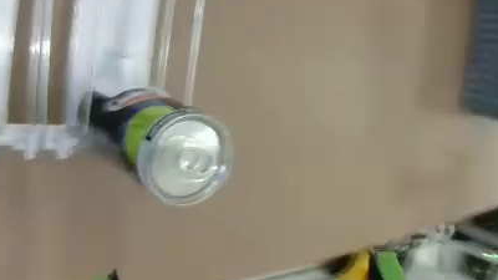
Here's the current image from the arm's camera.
how wide would u say the can at (177,149) is
Reply in plain English.
=> 0.048 m wide.
What's the camera depth reading for the can at (177,149)? Reply in plain English.
=> Maybe 0.248 m.
